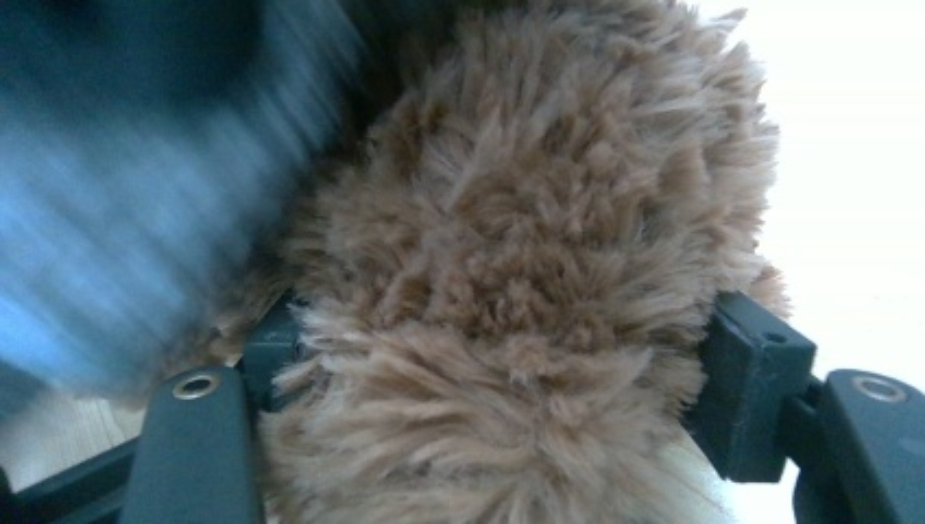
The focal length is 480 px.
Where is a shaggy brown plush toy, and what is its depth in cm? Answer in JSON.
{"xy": [518, 252], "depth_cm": 6.8}
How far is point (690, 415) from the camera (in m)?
0.078
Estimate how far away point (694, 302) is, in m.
0.074
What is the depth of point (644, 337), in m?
0.072
